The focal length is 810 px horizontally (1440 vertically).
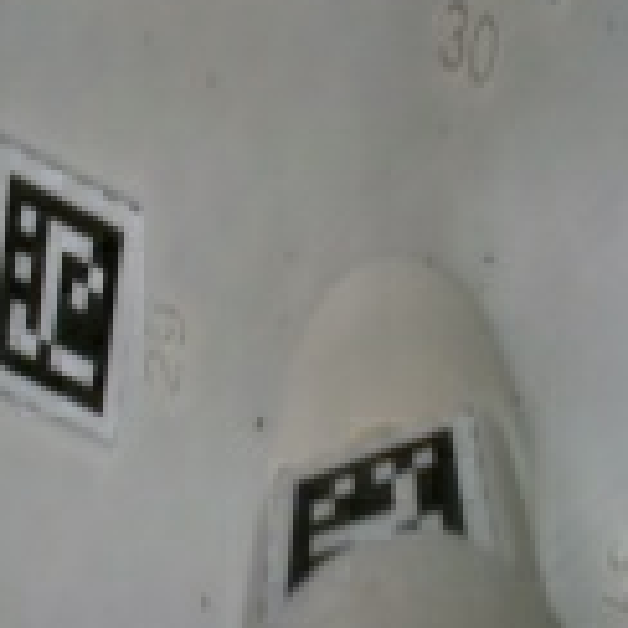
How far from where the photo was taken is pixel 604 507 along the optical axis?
0.142 metres

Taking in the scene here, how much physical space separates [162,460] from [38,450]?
23 mm

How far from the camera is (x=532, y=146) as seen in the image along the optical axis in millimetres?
136

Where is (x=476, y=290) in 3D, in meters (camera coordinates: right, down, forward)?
(0.028, -0.002, 0.140)

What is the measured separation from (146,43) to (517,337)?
69 mm

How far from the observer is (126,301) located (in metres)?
0.146

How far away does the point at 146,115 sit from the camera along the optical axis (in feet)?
0.465

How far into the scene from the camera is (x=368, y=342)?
0.122 meters

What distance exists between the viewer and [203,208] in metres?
0.143

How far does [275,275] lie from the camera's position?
14.3 cm

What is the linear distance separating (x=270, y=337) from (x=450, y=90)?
0.129ft

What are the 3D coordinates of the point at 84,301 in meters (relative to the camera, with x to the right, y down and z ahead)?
(-0.040, -0.001, 0.147)

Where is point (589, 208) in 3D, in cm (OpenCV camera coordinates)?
(4.7, -1.0, 13.6)

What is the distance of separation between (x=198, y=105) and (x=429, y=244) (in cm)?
4.2

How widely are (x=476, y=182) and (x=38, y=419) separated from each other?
0.082 metres

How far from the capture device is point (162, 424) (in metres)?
0.149

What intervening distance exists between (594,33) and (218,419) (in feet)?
0.244

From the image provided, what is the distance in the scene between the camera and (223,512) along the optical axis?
150 mm
